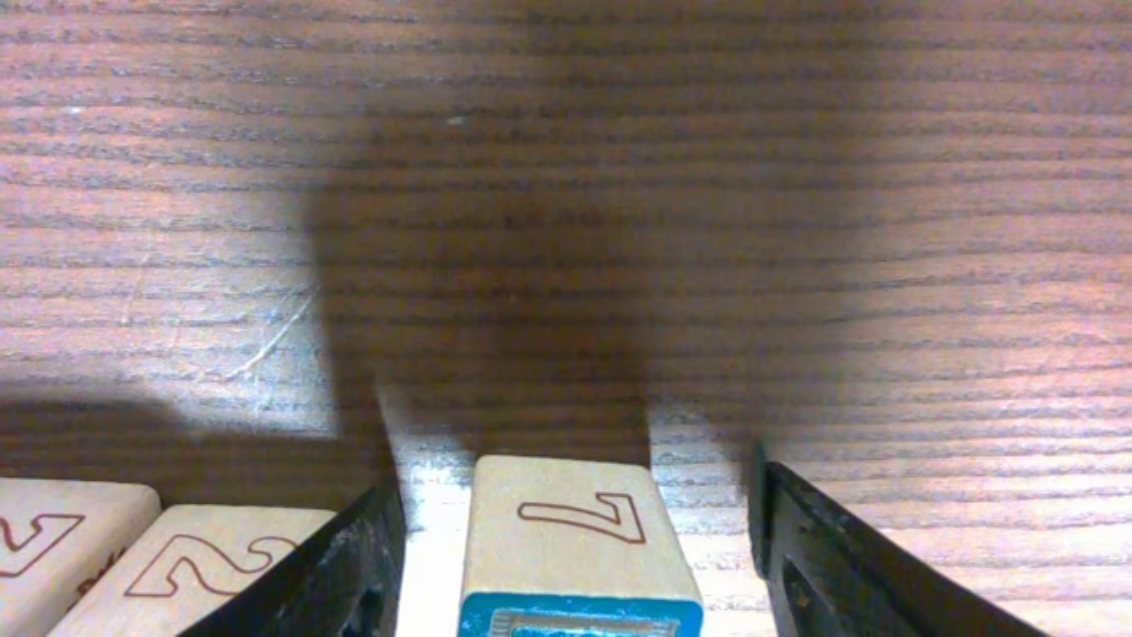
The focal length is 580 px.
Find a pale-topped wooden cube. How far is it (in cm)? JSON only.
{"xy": [575, 567], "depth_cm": 7.4}
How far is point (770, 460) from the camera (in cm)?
9.9
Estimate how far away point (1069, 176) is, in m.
0.088
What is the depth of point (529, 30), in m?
0.077
